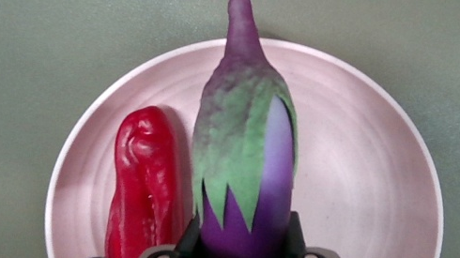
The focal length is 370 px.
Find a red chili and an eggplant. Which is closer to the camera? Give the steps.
Red chili: pixel (145, 220), depth ≈ 17.1 cm
Eggplant: pixel (245, 127), depth ≈ 10.8 cm
Comparison: 10.8 < 17.1
Closer to the camera: eggplant
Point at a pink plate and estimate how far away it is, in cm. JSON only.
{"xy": [366, 193], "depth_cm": 19.9}
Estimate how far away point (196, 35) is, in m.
0.19
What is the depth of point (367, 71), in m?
0.20
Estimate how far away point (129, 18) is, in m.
0.19
